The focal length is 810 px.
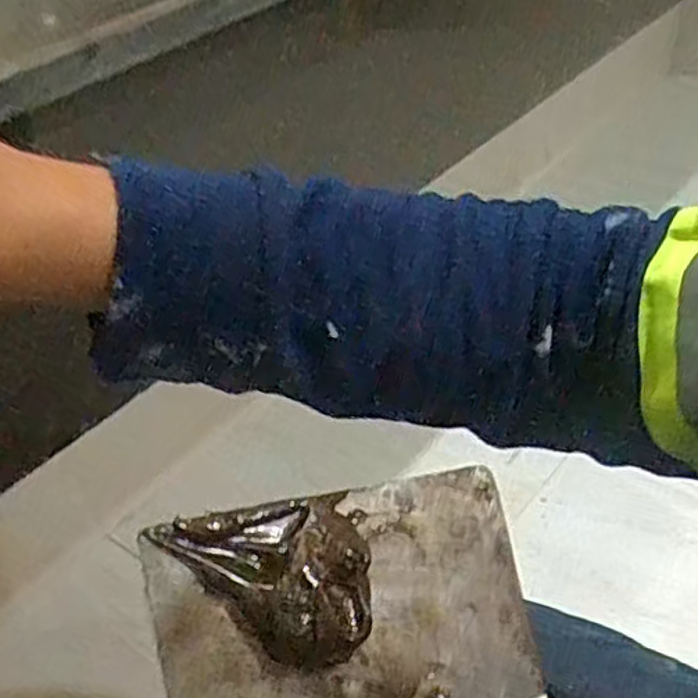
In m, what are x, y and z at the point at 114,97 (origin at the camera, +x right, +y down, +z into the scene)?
(-0.113, -0.120, 0.419)

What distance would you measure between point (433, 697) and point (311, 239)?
17.4cm

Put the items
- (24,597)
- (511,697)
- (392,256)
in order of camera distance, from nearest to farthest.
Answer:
(511,697), (392,256), (24,597)

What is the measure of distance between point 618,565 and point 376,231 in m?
0.87

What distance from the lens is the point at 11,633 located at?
114.7cm

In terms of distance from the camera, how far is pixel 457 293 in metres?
0.31

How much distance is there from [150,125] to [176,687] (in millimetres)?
333

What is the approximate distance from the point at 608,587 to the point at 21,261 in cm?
96.1

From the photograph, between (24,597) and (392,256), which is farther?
(24,597)

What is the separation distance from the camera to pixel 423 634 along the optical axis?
0.610ft

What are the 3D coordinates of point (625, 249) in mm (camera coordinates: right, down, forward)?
(107, -37, 315)

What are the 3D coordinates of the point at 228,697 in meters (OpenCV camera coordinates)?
(-0.026, 0.075, 0.167)

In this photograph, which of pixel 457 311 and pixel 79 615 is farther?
pixel 79 615

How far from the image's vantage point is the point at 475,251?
315 millimetres

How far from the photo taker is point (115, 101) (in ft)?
1.38

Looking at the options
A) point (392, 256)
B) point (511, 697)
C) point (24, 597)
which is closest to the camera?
point (511, 697)

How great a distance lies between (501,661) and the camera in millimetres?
191

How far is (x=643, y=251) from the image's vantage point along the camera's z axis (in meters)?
0.31

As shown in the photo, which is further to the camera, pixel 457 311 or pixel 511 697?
pixel 457 311

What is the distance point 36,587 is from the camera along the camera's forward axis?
1.17 metres

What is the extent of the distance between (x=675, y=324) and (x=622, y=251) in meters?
0.04

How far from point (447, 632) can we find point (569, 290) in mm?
164

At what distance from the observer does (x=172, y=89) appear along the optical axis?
1.418 ft
